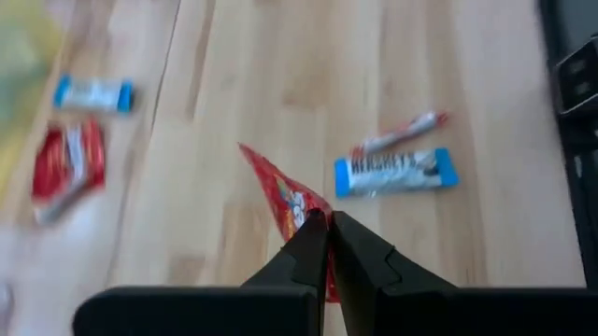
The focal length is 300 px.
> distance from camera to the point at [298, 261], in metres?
about 0.068m
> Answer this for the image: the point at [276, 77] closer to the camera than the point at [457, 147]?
no
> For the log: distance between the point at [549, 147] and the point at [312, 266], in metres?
about 0.261m
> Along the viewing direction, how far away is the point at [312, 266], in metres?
about 0.066m
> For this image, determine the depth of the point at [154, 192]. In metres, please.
about 0.282m
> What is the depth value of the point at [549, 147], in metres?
about 0.236m
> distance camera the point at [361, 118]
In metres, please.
about 0.269m
